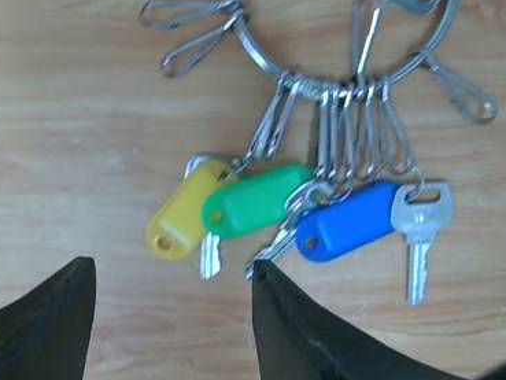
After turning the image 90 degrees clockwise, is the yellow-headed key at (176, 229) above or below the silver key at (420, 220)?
above
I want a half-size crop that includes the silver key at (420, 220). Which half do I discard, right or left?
left
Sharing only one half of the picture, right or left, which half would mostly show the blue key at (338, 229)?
right
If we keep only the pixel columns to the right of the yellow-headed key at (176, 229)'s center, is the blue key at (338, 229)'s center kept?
yes
